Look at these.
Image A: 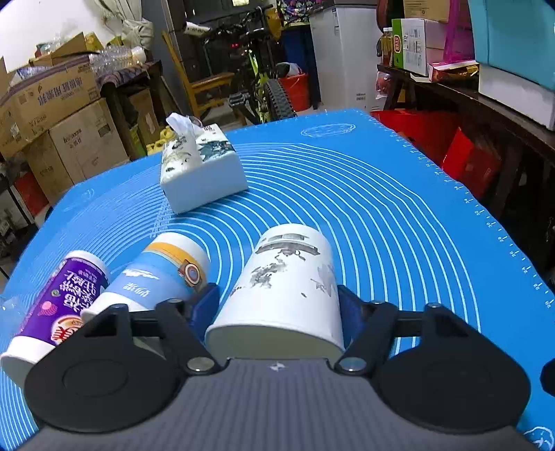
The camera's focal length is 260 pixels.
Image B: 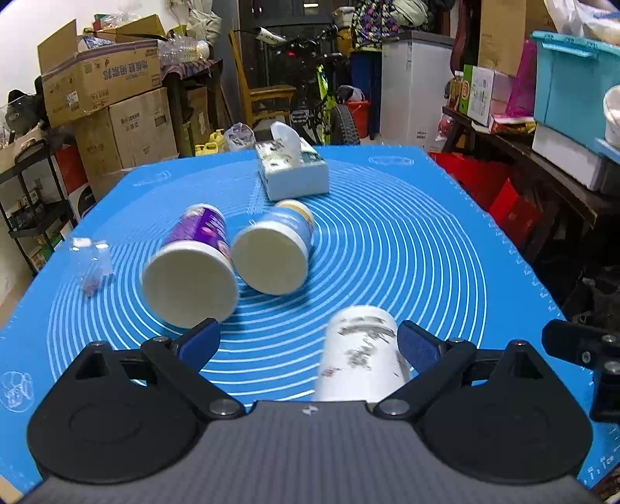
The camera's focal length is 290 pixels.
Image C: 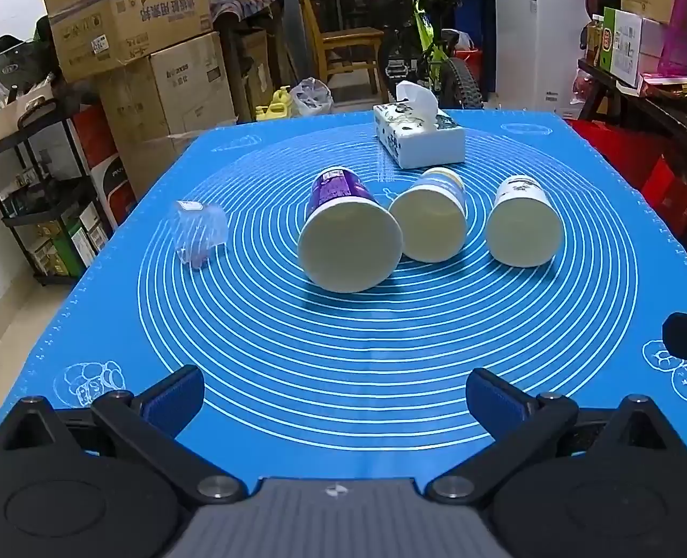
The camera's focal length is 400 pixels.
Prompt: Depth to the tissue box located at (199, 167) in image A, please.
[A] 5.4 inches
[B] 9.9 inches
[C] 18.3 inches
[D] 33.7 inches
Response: [B]

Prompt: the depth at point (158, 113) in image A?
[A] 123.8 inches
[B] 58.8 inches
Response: [B]

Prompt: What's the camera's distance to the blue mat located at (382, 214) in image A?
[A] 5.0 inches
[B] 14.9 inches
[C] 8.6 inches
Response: [C]

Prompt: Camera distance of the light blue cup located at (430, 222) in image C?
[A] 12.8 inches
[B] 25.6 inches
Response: [A]

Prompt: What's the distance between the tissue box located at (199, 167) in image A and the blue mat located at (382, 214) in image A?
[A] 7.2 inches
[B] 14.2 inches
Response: [A]

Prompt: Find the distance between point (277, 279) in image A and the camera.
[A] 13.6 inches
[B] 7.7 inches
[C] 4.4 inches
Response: [C]

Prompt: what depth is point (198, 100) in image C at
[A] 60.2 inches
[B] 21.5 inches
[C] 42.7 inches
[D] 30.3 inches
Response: [C]

